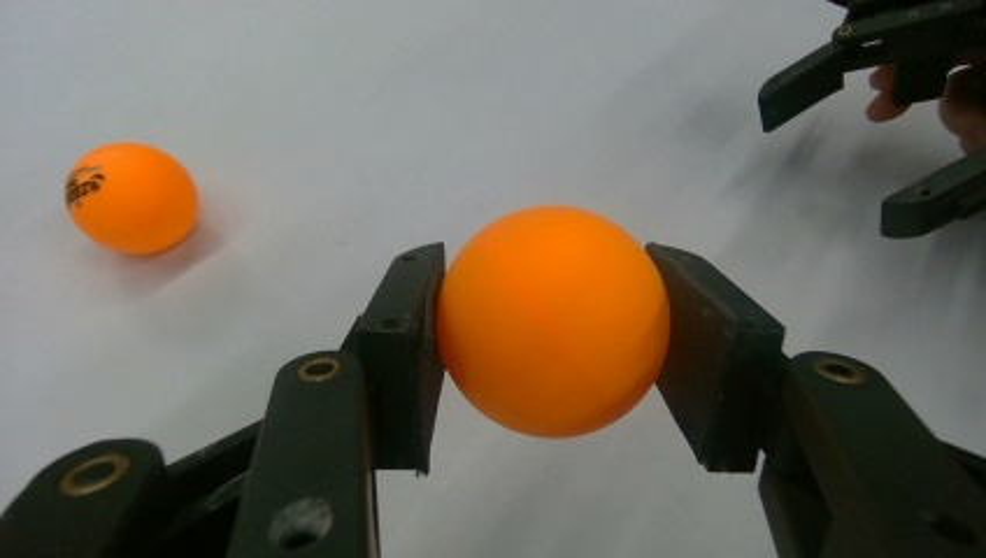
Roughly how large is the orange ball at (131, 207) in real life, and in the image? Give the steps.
Actual span ~ 3.7 cm
Edges: (131, 145), (131, 252)
Apparent span = 252 - 145 = 107 px
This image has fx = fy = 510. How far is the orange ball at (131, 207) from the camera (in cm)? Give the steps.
Depth = focal length * actual span / apparent span = 510 * 3.7 / 107 = 17.6 cm
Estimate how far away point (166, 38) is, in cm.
26.8
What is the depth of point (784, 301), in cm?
22.1
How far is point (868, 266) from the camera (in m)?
0.238
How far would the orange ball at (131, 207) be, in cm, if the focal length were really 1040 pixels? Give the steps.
Depth = focal length * actual span / apparent span = 1040 * 3.7 / 107 = 36.0 cm
